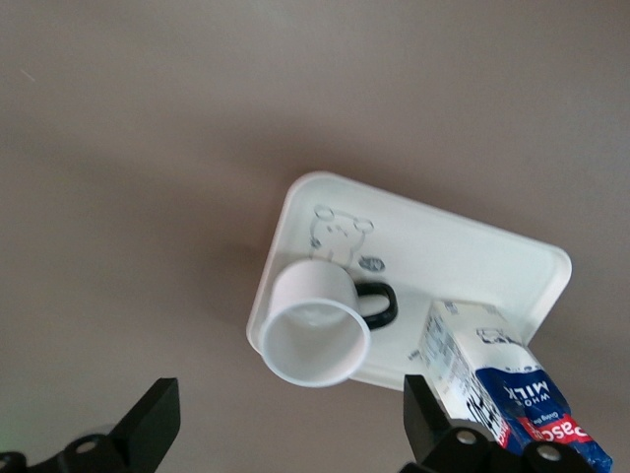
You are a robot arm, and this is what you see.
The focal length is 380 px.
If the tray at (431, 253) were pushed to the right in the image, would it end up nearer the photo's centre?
no
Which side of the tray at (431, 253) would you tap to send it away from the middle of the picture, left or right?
left
